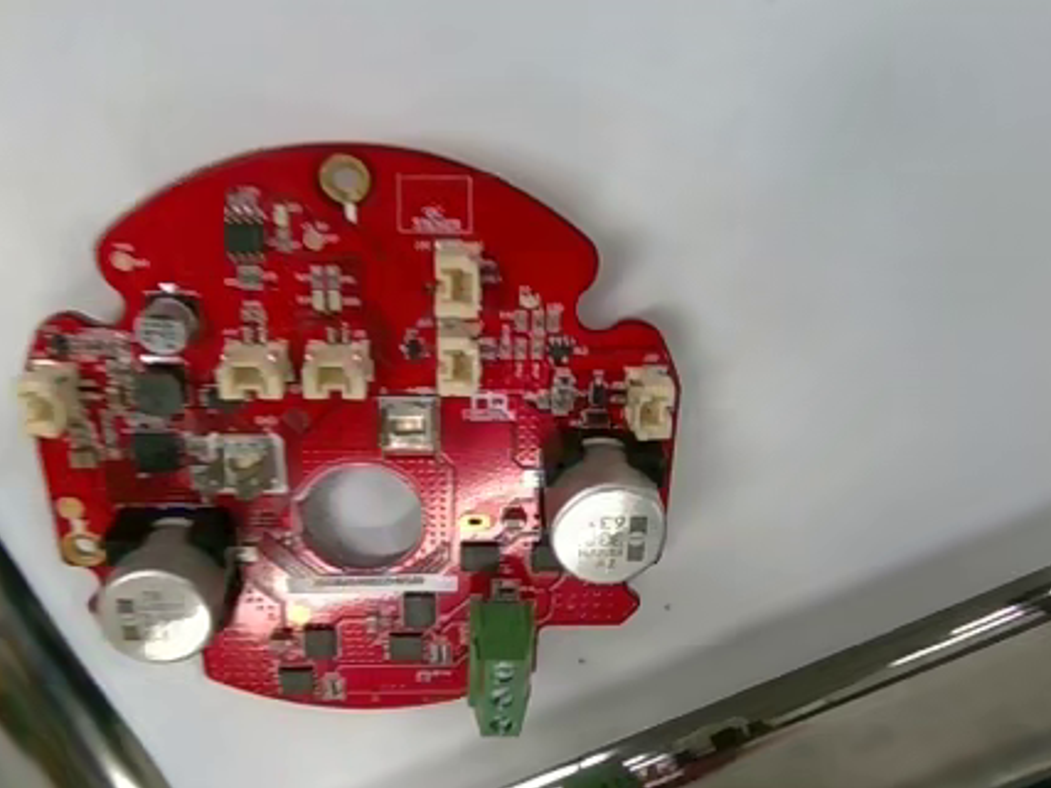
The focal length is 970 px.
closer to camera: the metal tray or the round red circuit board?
The round red circuit board.
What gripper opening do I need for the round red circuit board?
About 3.5 inches.
